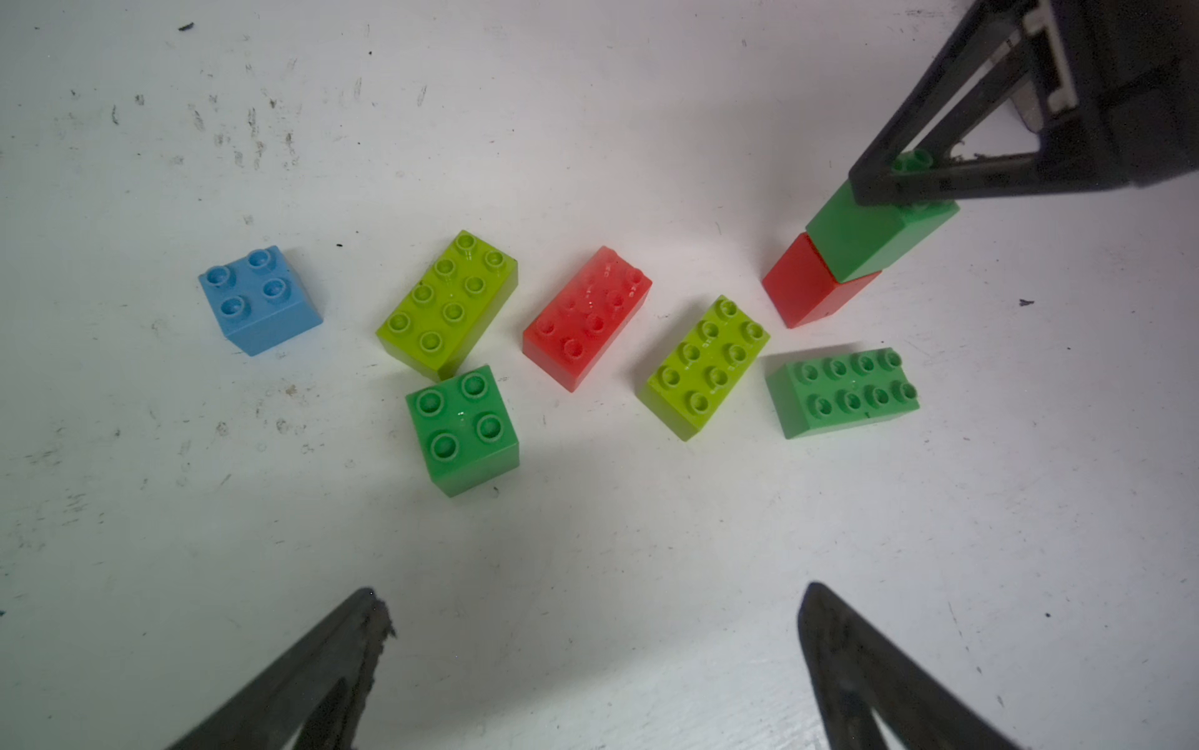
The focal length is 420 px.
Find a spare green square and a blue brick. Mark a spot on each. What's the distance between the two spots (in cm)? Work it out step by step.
Spare green square: pixel (464, 428), depth: about 14.9 cm
Blue brick: pixel (260, 298), depth: about 17.6 cm
Difference across the image: about 10.5 cm
Depth difference = 17.6 - 14.9 = 2.7 cm
Straight-line distance = sqrt(difference across the image^2 + depth difference^2) = sqrt(10.5^2 + 2.7^2) = 10.8 cm
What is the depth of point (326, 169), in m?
0.228
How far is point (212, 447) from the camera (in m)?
0.170
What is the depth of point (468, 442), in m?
0.148
